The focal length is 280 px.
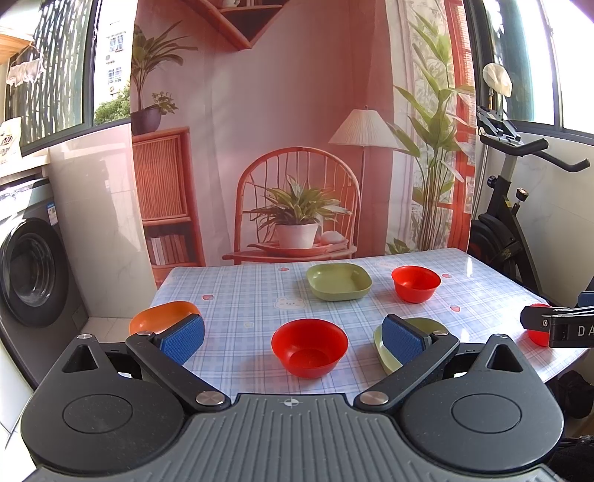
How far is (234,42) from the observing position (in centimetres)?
67.0

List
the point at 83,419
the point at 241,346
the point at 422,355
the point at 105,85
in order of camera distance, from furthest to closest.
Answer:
the point at 105,85
the point at 241,346
the point at 422,355
the point at 83,419

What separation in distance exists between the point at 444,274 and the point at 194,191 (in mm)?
793

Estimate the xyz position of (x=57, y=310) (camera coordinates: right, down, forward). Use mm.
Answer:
(-1134, 290, 961)

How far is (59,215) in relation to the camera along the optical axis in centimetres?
107.0

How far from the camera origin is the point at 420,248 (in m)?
1.025

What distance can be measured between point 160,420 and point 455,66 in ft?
3.960

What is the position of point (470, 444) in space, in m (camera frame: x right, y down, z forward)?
(0.036, 0.040, 0.037)

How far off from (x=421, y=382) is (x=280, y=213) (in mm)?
856

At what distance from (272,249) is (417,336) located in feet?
2.811

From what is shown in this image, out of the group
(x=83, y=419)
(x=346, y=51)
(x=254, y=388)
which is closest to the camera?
(x=83, y=419)

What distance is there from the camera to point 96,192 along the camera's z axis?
1.075 metres

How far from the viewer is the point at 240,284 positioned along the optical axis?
0.692 metres

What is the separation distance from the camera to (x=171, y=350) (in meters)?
0.107

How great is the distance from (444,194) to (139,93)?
1142mm

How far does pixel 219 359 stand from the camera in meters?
0.441

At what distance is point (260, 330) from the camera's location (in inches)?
20.45

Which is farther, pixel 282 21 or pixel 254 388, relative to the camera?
pixel 282 21

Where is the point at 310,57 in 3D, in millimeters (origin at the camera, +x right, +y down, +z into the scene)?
(57, -604, 713)

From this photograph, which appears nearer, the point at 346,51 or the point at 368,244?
the point at 346,51

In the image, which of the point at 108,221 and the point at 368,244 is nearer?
the point at 368,244

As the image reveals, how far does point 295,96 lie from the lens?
2.501 ft

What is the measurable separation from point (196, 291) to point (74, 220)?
1.026 m
